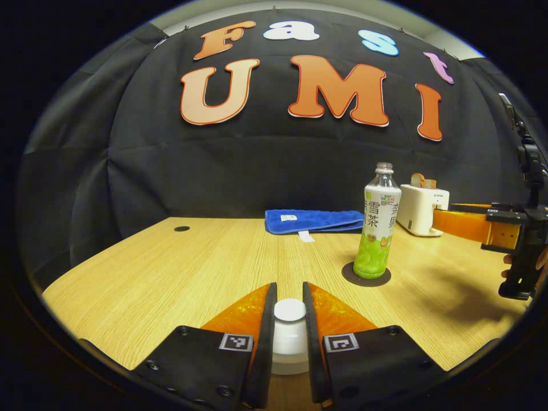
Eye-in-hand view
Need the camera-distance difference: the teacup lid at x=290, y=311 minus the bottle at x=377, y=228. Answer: -15.2 cm.
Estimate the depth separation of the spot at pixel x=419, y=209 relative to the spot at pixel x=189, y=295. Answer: 19.5 cm.
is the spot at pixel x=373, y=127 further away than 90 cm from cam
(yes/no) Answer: No.
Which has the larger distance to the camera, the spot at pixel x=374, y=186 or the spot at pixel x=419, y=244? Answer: The spot at pixel x=419, y=244.
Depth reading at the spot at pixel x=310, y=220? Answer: 58.8 cm.
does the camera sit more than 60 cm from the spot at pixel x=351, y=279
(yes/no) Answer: No.
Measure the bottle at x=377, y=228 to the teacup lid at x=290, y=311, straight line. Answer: 22.0 cm.
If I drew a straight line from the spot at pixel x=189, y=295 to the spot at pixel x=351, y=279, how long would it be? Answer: 27.7 cm.
